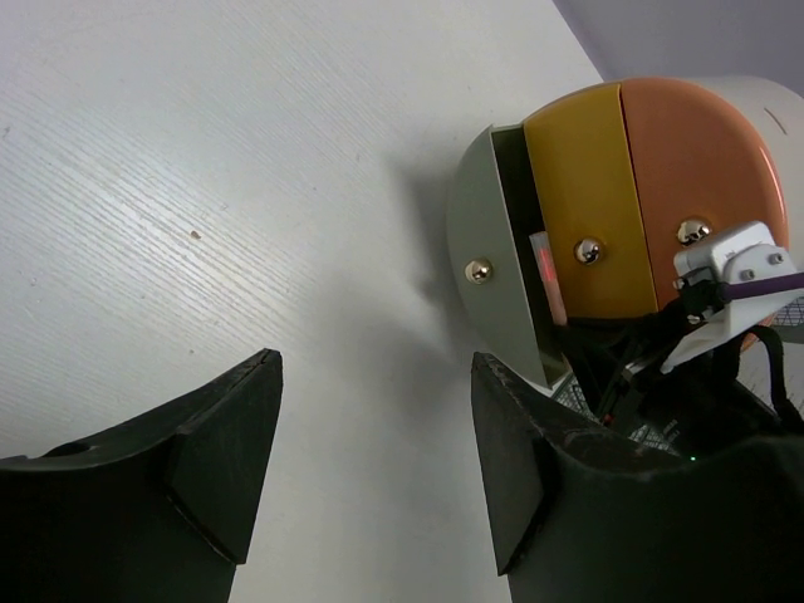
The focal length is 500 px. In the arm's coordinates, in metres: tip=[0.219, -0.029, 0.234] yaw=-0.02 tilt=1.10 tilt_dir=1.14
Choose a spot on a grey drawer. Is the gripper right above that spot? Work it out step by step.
Grey drawer: pixel (484, 270)
Going straight down, the gripper lands at: (175, 349)
Error right in the picture ≈ 0.222 m
Error up in the picture ≈ 0.064 m
Picture right, in the arm's axes = (cos(yaw), sin(yaw)) = (cos(-0.02), sin(-0.02)) = (1.000, -0.020)
Picture up, in the arm's axes = (-sin(yaw), cos(yaw)) = (0.020, 1.000)
Move = error right × picture right + error up × picture up = 0.222 × (1.000, -0.020) + 0.064 × (0.020, 1.000) = (0.223, 0.060) m
Goal = tip + move = (0.219, -0.029) + (0.223, 0.060) = (0.442, 0.031) m
Length of the move = √(0.223² + 0.060²) = 0.231 m
Lined up (within 0.02 m)? 0.231 ≥ 0.02, so no
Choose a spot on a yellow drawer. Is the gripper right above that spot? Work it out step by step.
Yellow drawer: pixel (584, 189)
Going straight down, the gripper lands at: (175, 349)
Error right in the picture ≈ 0.251 m
Error up in the picture ≈ 0.121 m
Picture right, in the arm's axes = (cos(yaw), sin(yaw)) = (cos(-0.02), sin(-0.02)) = (1.000, -0.020)
Picture up, in the arm's axes = (-sin(yaw), cos(yaw)) = (0.020, 1.000)
Move = error right × picture right + error up × picture up = 0.251 × (1.000, -0.020) + 0.121 × (0.020, 1.000) = (0.253, 0.116) m
Goal = tip + move = (0.219, -0.029) + (0.253, 0.116) = (0.472, 0.087) m
Length of the move = √(0.253² + 0.116²) = 0.278 m
Lined up (within 0.02 m)? 0.278 ≥ 0.02, so no
